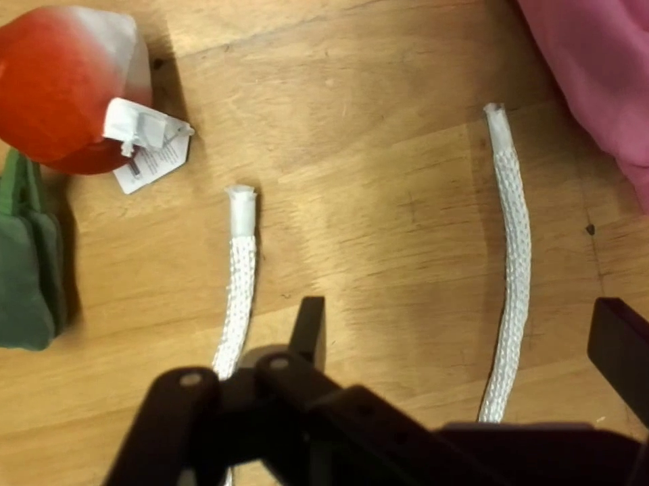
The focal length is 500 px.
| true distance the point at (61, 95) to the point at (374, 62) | 0.154m |
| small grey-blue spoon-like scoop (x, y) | no small grey-blue spoon-like scoop in view |
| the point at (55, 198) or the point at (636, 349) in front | the point at (636, 349) |
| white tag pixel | (151, 163) |
